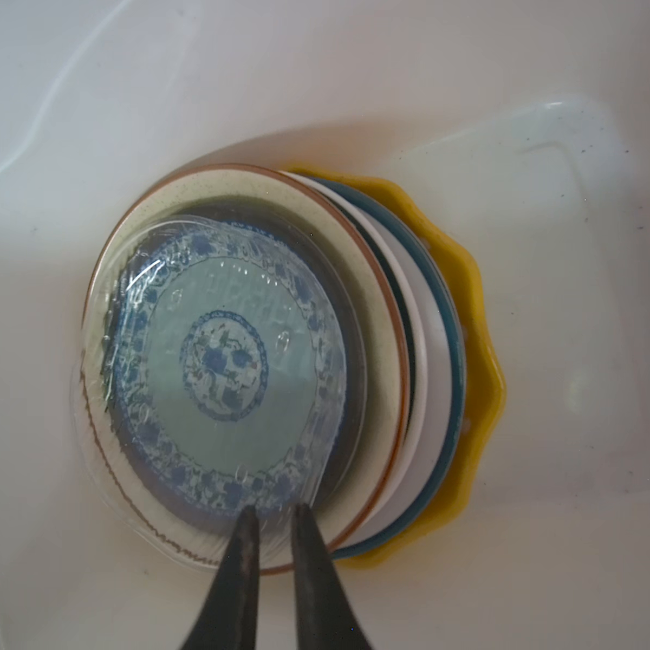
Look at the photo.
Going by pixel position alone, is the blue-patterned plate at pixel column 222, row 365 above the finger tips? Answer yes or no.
Yes
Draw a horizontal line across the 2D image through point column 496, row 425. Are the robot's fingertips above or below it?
Below
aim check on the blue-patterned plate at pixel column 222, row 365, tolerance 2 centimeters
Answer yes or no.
No
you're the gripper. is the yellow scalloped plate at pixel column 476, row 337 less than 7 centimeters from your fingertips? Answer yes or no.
No
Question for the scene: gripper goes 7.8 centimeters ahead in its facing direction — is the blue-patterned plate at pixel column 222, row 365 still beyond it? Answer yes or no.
Yes
